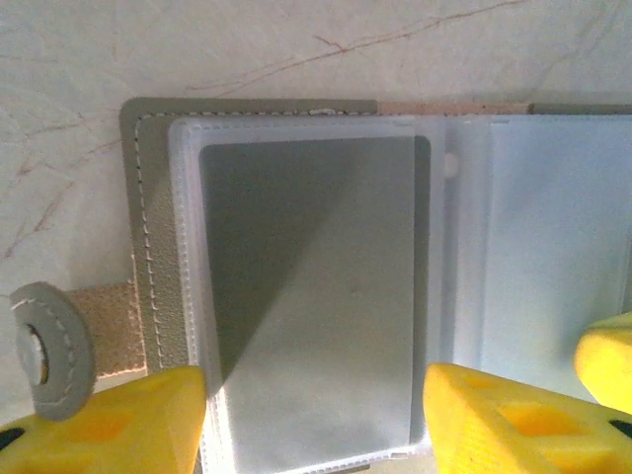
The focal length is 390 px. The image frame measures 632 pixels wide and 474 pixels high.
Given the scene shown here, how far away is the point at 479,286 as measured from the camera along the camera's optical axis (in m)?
0.105

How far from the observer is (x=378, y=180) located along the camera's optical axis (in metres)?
0.093

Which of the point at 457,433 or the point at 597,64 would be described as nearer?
the point at 457,433

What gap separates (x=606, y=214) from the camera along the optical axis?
4.43 inches

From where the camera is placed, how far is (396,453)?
10.9 cm

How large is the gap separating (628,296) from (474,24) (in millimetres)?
96

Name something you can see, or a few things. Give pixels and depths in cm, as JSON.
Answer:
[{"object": "snap strap", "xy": [44, 345], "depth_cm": 5.9}, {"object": "grey-teal credit card", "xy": [311, 287], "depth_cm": 9.3}]

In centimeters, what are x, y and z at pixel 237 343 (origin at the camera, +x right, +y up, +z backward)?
(-1.7, -2.5, -9.2)

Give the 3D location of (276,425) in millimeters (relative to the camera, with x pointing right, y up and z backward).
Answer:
(-9, -48, -99)

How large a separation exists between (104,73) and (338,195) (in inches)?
2.25

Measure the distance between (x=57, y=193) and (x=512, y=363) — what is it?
0.418 ft

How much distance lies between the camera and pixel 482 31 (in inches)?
3.95

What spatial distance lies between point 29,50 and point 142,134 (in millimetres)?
26

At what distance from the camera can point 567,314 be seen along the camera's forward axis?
0.115 meters

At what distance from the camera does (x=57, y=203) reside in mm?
85

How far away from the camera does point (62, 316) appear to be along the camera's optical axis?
59mm

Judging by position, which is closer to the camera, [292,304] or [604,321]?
[292,304]

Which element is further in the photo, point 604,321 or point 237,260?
point 604,321
